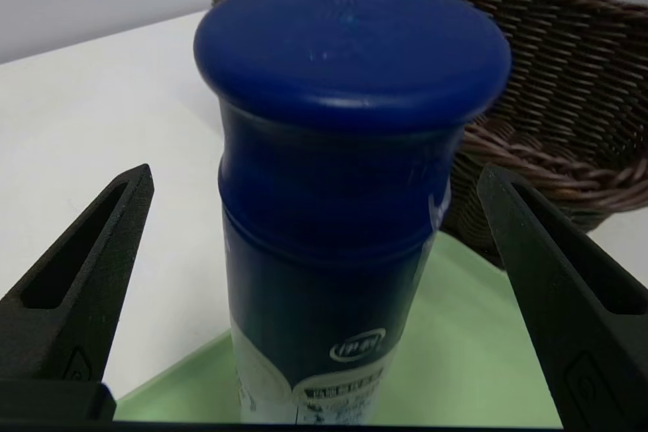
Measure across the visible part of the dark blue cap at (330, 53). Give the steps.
True size ≈ 4.5 cm
Endpoints: (194, 49), (510, 59)
Size in pixels = √((510 − 194)² + (59 − 49)²) = 316 px
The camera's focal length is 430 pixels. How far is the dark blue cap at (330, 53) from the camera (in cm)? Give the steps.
Distance from the camera = focal length × true size / size in pixels = 430 × 4.5 / 316 = 6.1 cm
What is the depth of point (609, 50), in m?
0.282
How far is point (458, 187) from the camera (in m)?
0.221
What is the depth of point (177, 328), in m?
0.227
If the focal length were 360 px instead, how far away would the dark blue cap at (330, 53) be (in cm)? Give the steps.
Distance from the camera = focal length × true size / size in pixels = 360 × 4.5 / 316 = 5.1 cm
